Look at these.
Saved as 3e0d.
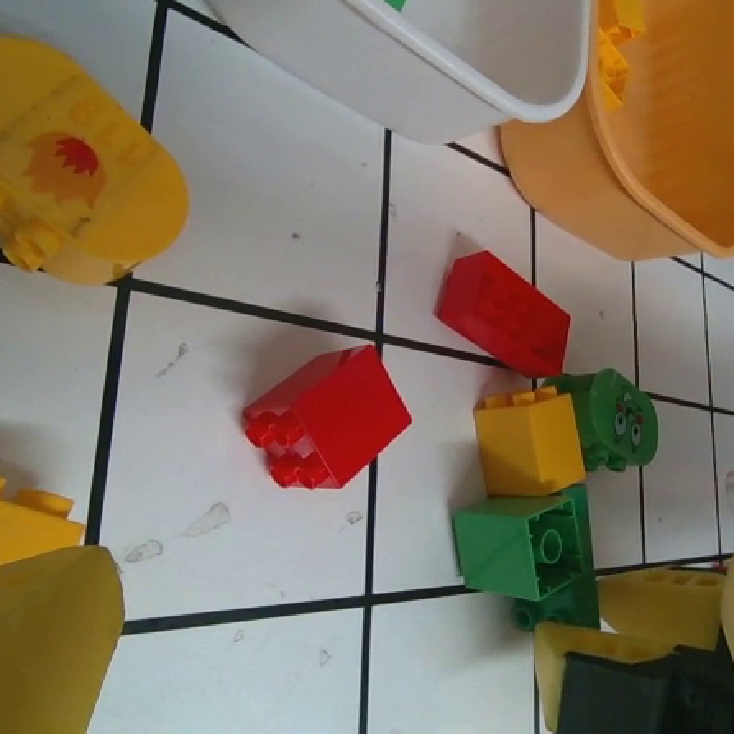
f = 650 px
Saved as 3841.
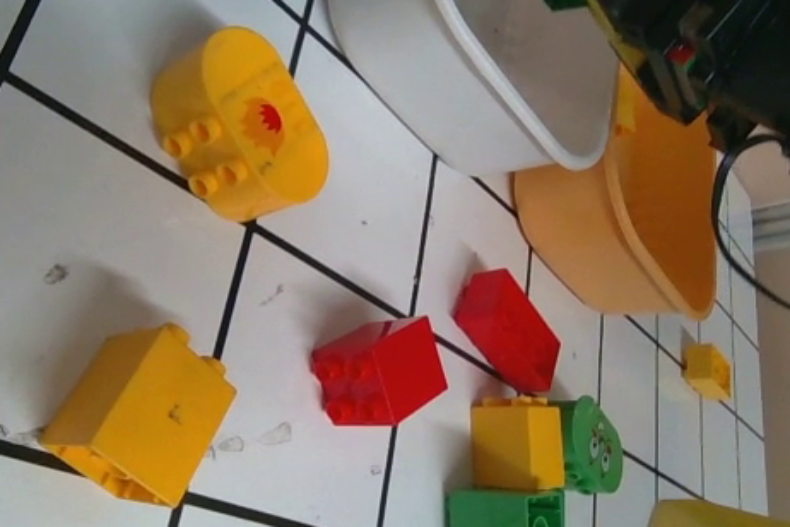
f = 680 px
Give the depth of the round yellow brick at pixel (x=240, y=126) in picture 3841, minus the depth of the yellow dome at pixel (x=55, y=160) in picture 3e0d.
0.058 metres
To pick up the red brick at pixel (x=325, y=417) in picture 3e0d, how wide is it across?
0.050 metres
